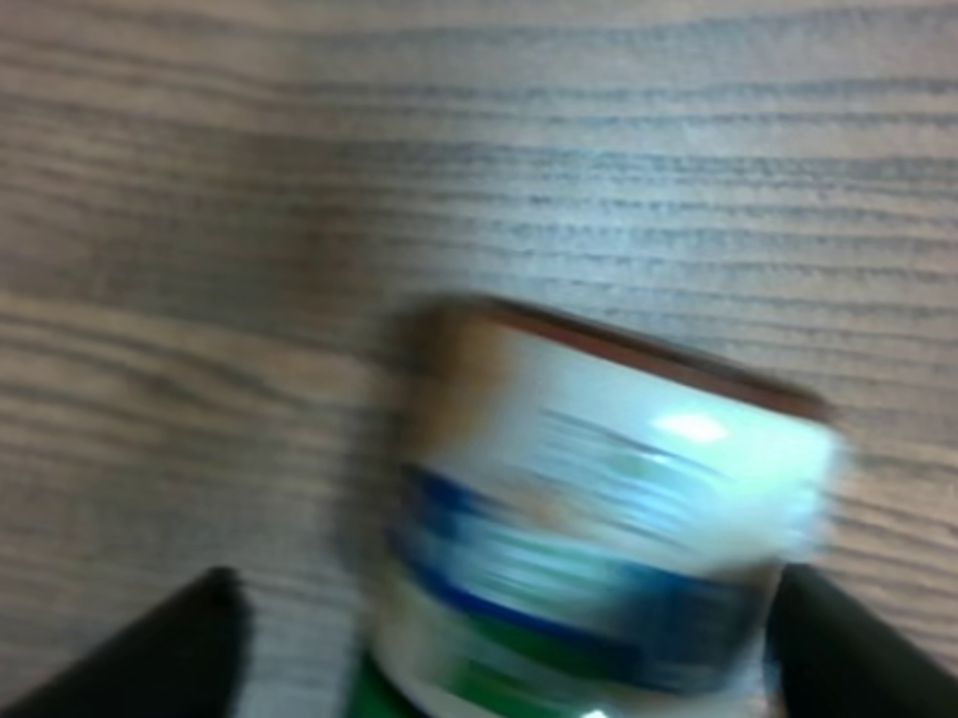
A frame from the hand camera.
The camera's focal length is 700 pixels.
Query: Looking through the wrist camera, do I go up or down to face the green-lidded grocery jar head-on?
Result: Up from the camera's view.
Query: Relative to my gripper, is the green-lidded grocery jar on the left or the right?
Result: Right, no doubt.
